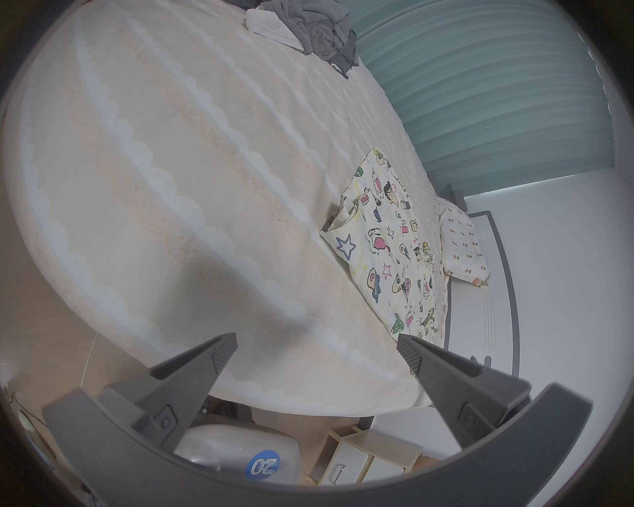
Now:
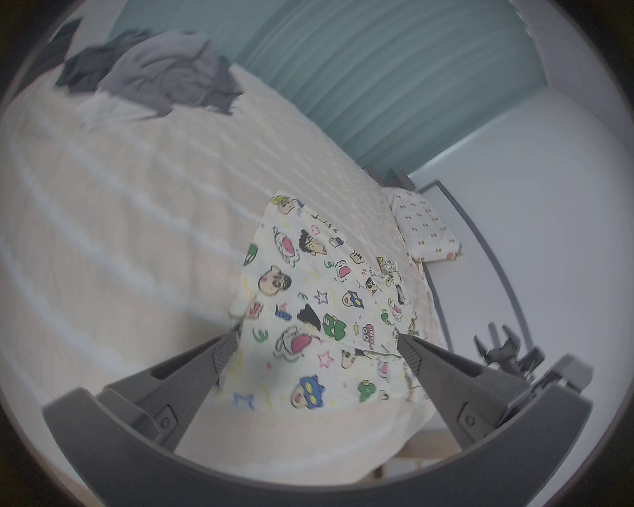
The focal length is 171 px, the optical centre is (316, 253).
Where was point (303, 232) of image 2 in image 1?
[388, 183]
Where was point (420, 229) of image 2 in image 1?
[459, 246]
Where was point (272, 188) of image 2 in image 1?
[372, 144]
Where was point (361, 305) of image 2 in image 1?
[409, 259]
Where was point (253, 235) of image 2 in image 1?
[361, 163]
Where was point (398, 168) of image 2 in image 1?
[456, 186]
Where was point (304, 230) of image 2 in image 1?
[389, 182]
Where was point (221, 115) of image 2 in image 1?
[341, 75]
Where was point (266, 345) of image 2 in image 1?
[365, 225]
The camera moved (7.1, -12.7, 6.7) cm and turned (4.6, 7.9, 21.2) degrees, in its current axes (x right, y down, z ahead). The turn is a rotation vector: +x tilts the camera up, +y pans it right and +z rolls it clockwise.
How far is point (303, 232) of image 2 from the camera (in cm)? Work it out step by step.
Same point in image 1: (388, 183)
Lens distortion: too large to triangulate
Depth by eye ≈ 31.0 cm
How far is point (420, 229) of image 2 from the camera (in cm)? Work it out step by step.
Same point in image 1: (459, 246)
Lens distortion: too large to triangulate
Depth by eye ≈ 94.9 cm
